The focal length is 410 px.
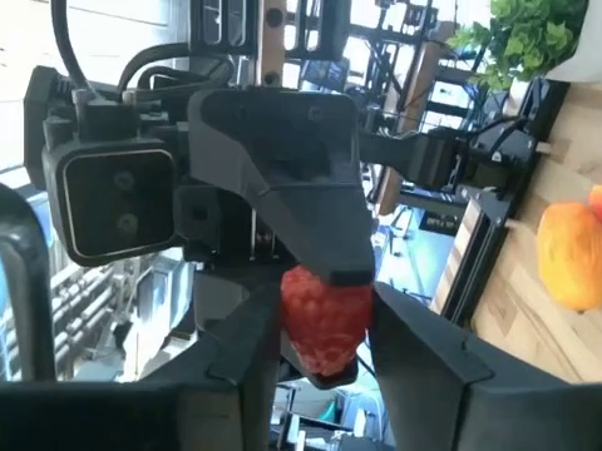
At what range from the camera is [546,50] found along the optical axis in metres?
0.378

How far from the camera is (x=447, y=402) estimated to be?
64mm

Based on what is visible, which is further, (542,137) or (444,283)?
(444,283)

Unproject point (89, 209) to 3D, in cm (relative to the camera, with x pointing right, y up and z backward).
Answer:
(-7.9, 0.6, -14.9)

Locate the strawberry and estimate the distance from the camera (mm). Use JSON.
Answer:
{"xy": [324, 318], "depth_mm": 94}

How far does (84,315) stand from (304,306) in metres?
3.993

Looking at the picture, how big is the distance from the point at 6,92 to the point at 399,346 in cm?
342.4

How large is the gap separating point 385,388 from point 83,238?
120mm

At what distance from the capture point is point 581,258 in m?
0.353

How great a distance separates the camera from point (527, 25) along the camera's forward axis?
1.222 ft

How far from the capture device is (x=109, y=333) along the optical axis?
374.4 cm

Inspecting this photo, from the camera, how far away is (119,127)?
0.153 metres

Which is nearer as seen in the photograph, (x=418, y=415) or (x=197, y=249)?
(x=418, y=415)

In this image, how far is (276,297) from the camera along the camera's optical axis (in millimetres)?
94

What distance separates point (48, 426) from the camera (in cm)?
3.4

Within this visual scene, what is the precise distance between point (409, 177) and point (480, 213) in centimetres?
18.7

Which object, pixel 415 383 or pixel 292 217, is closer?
pixel 415 383

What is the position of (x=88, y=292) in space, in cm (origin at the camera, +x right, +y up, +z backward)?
(-189.9, -59.8, -355.9)
